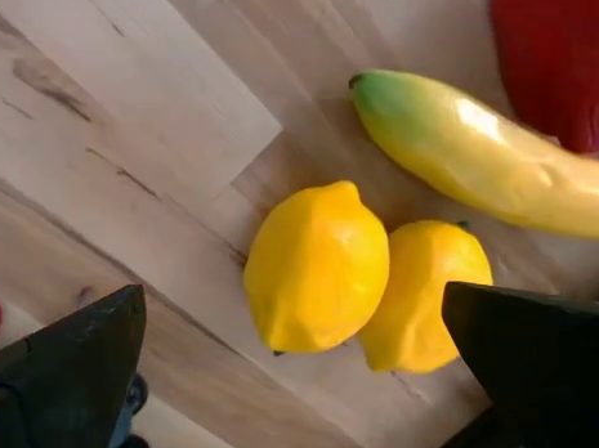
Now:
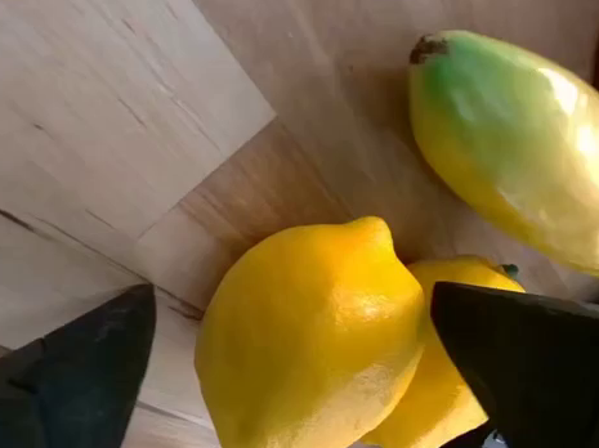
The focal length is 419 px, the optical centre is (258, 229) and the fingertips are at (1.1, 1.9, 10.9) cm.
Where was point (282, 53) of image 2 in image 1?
[282, 93]
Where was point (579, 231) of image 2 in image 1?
[483, 179]
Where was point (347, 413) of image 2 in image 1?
[331, 293]
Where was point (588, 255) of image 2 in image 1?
[500, 199]
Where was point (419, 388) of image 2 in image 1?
[391, 296]
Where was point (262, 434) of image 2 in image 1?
[275, 304]
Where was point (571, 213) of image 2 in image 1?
[469, 166]
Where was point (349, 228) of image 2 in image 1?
[328, 188]
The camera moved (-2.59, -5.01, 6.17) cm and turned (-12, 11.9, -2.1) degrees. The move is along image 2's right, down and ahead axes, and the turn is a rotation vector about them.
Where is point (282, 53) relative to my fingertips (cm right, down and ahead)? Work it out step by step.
Same point in image 1: (282, 93)
Lens distortion: small
Corrected for the turn = (282, 93) rotated by (12, -11.9, 2.1) degrees = (199, -15)
Parallax in x = 199 - 282 = -83 px
Pixels from centre = 199 - 258 = -59 px
Depth = (focal length * move right - pixels from centre * move ahead) / parallax = (419 * (-2.59) - (-59) * 6.17) / (-83) = (-1085.21 - (-364.03)) / (-83) = -721.18 / (-83) = 8.7 cm
Right of the camera = (x - centre x) * depth / focal length = (282 - 258) * 8.7 / 419 = 0.5 cm
Down from the camera = (y - centre y) * depth / focal length = (53 - 229) * 8.7 / 419 = -3.7 cm
Offset = (right, down, depth) - fingertips = (0.5, -3.7, 8.7) - (1.1, 1.9, 10.9) = (-0.6, -5.6, -2.2) cm
Would closing now pinch that exact spot? no
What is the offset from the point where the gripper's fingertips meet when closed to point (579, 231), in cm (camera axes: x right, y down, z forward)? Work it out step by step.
Same point in image 1: (483, 179)
Lens distortion: small
Corrected for the turn = (483, 179) rotated by (12, -11.9, 2.1) degrees = (391, 101)
Parallax in x = 391 - 579 = -188 px
Pixels from centre = 391 - 258 = 133 px
Depth = (focal length * move right - pixels from centre * move ahead) / parallax = (419 * (-2.59) - 133 * 6.17) / (-188) = (-1085.21 - 820.61) / (-188) = -1905.82 / (-188) = 10.1 cm
Right of the camera = (x - centre x) * depth / focal length = (579 - 258) * 10.1 / 419 = 7.7 cm
Down from the camera = (y - centre y) * depth / focal length = (231 - 229) * 10.1 / 419 = 0.0 cm
Offset = (right, down, depth) - fingertips = (7.7, 0.0, 10.1) - (1.1, 1.9, 10.9) = (6.6, -1.9, -0.8) cm
Would closing now pinch that exact spot? no
